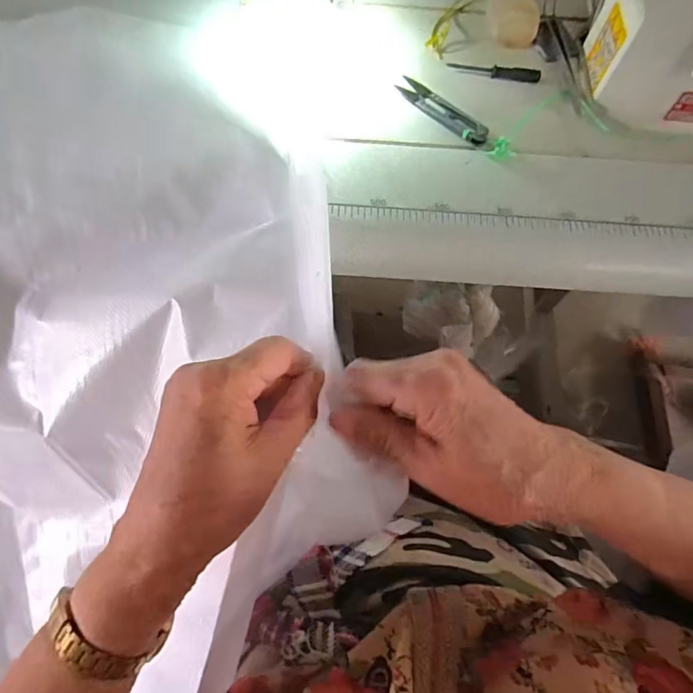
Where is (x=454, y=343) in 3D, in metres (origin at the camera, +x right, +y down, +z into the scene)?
(0.121, -0.004, 0.530)

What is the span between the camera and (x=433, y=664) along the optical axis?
0.756 ft

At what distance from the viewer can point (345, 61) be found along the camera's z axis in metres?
0.417

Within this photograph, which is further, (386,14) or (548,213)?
(386,14)

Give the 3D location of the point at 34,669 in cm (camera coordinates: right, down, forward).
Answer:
(-13.3, 13.8, 20.3)

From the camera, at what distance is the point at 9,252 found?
35.2 cm

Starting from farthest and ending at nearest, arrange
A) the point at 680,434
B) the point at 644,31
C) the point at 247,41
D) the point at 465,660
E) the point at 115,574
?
the point at 680,434 → the point at 247,41 → the point at 644,31 → the point at 465,660 → the point at 115,574

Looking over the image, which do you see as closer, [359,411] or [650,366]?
[359,411]

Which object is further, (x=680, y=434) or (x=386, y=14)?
(x=680, y=434)

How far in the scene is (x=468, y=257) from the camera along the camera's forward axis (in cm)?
36.6

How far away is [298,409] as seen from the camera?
0.753ft

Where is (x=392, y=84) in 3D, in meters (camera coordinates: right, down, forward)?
(0.040, -0.227, 0.410)

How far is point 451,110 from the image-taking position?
399 millimetres

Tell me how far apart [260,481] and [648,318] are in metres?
0.866

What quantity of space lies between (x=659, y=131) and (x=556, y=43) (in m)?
0.123

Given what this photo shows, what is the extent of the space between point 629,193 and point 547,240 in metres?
0.071

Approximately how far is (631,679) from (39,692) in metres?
0.257

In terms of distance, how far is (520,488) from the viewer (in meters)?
0.213

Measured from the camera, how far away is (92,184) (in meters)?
0.348

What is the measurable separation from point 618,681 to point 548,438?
108 millimetres

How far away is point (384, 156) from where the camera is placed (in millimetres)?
379

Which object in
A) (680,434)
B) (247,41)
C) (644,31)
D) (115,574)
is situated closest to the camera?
(115,574)

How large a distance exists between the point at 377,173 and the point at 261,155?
9.0 cm
